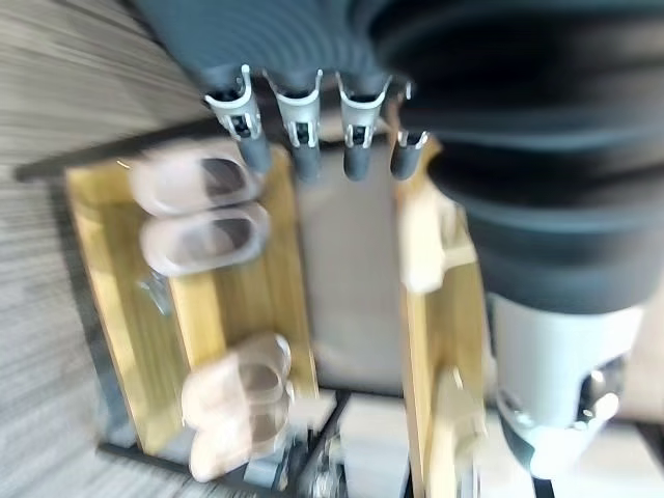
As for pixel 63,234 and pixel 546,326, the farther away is pixel 63,234.
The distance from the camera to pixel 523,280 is 9.0 centimeters.
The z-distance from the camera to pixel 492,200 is 7.5 centimeters.
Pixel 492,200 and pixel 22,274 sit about 72.9 centimeters from each other.
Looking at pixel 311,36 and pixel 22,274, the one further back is pixel 22,274.
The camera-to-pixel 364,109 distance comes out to 12.9 centimeters.
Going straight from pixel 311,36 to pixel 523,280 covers 8.0 centimeters.
